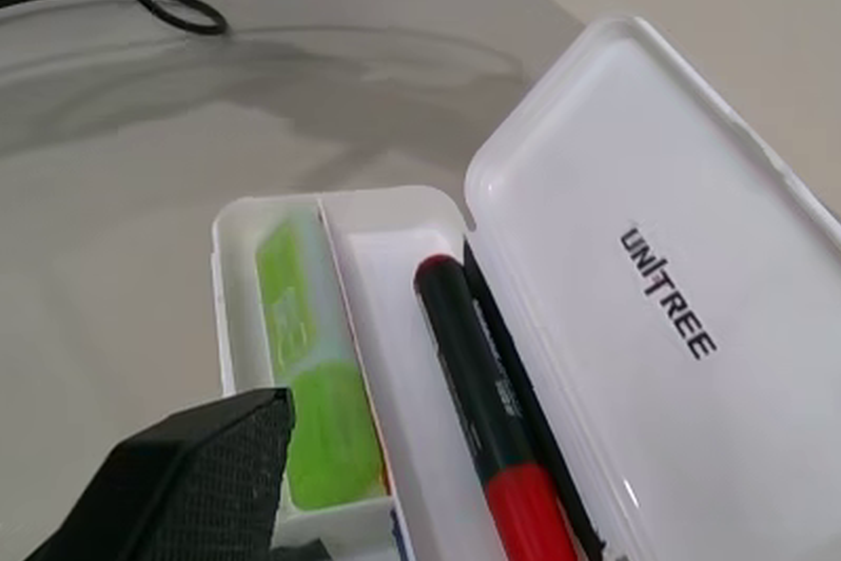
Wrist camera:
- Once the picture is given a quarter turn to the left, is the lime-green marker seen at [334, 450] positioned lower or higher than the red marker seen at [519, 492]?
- Lower
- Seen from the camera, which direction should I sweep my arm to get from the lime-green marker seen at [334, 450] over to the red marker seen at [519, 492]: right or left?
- Right
